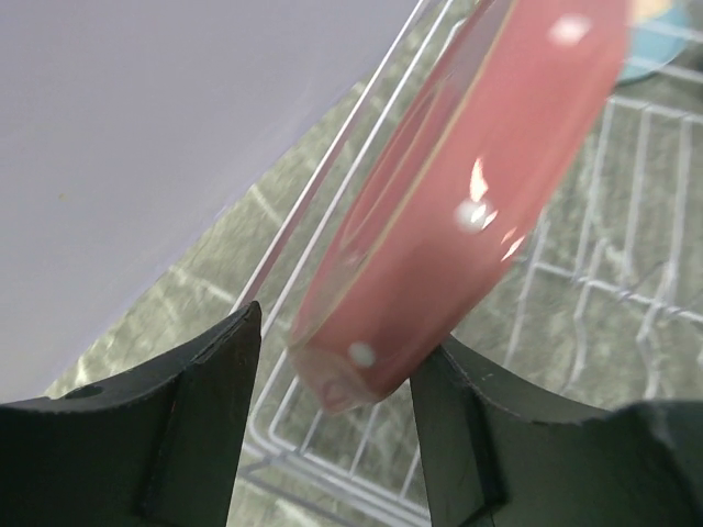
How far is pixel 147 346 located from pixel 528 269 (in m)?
0.277

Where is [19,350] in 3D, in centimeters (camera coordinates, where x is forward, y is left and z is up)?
(25.7, 20.0, -5.1)

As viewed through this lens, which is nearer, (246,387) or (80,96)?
(246,387)

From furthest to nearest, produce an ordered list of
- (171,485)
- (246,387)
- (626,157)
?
1. (626,157)
2. (246,387)
3. (171,485)

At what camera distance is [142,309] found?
0.307 meters

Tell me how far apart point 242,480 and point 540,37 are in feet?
0.867

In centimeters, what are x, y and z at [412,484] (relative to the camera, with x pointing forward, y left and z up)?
(25.3, -3.7, -12.9)

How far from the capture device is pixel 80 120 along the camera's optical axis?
21.8 cm

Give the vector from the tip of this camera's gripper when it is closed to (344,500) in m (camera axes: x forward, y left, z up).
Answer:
(0.100, -0.003, -0.119)

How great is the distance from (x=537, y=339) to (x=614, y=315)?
60mm

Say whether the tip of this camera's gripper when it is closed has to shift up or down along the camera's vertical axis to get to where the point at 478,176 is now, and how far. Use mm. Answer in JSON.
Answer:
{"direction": "up", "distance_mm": 36}

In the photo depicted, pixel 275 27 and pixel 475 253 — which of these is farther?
pixel 275 27

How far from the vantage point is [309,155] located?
1.215 feet

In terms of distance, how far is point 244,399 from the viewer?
129 millimetres

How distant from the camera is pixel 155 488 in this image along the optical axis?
0.237 feet

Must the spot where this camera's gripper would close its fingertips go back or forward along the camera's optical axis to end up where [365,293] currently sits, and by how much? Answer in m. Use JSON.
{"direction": "back", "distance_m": 0.047}

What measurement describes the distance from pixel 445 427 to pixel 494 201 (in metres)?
0.048

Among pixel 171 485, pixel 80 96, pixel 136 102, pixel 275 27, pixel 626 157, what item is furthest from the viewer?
pixel 626 157

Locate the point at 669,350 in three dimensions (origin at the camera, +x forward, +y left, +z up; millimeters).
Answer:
(287, -215, -57)

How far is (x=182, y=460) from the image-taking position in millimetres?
83

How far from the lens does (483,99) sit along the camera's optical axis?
86mm

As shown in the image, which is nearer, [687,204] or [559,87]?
[559,87]

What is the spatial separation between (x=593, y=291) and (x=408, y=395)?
6.15 inches

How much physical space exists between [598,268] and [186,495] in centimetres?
32.0

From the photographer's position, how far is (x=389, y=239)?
98mm

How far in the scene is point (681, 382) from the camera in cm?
27.7

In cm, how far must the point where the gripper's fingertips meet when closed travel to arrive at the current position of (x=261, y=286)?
17.5
